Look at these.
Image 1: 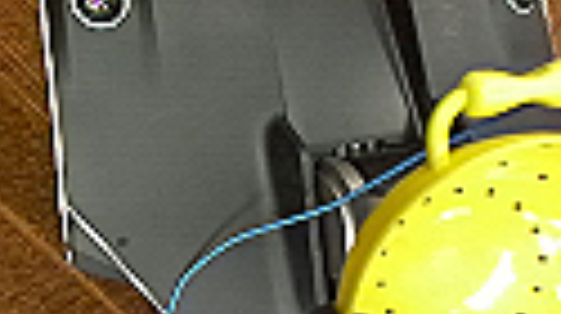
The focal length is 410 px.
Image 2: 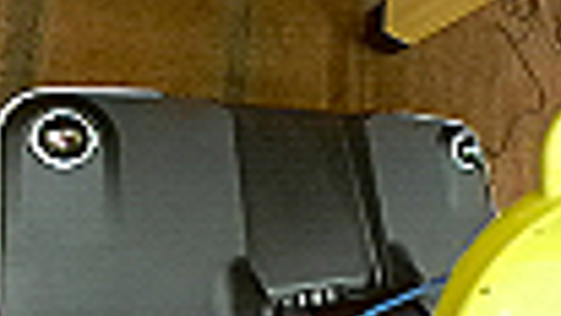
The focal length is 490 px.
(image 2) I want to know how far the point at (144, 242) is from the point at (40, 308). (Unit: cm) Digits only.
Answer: 9.9
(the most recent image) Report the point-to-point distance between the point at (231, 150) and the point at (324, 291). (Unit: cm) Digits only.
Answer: 19.9
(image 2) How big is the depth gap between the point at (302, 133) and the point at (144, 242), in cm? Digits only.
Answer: 17.1
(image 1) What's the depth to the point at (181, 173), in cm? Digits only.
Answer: 38.8
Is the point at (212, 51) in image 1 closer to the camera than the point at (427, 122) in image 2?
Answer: Yes.
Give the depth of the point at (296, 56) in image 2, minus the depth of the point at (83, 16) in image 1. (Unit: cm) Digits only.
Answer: 59.7
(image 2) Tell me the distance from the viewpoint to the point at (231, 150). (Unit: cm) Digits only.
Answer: 56.5
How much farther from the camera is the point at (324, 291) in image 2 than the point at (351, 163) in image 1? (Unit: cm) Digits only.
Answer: 17.1
